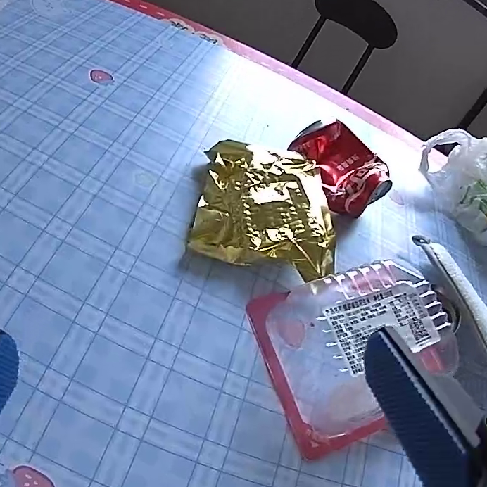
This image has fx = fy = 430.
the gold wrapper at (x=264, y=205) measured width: 111 mm.
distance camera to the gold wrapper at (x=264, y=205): 339 mm.
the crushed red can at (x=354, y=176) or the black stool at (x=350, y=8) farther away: The black stool.
